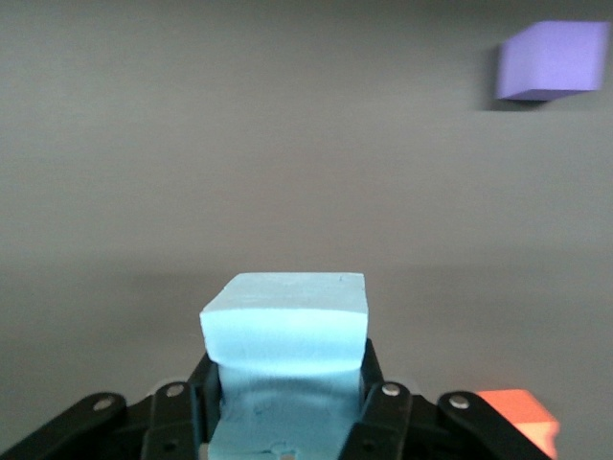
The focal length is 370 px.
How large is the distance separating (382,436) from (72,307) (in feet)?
1.487

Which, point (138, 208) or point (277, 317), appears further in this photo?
point (138, 208)

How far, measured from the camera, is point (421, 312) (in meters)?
0.445

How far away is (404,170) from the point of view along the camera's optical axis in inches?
16.32

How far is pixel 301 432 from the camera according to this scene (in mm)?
135

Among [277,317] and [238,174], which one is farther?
[238,174]

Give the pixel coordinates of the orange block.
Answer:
(517, 417)

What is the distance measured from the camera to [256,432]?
0.443ft

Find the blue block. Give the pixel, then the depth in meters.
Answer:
[285, 321], 0.131 meters

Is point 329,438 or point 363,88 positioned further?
point 363,88

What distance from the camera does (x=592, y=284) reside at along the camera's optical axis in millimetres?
446

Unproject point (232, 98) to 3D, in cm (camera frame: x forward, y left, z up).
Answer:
(39.5, 8.2, 14.2)

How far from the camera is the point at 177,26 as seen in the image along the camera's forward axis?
381 mm

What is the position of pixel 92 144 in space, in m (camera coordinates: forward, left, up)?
(0.399, 0.235, 0.095)

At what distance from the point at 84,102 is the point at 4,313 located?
265mm

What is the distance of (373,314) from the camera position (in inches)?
17.46

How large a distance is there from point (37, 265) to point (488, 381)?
55.9 cm

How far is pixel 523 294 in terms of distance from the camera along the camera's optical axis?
0.445 metres

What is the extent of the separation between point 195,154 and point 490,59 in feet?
1.102
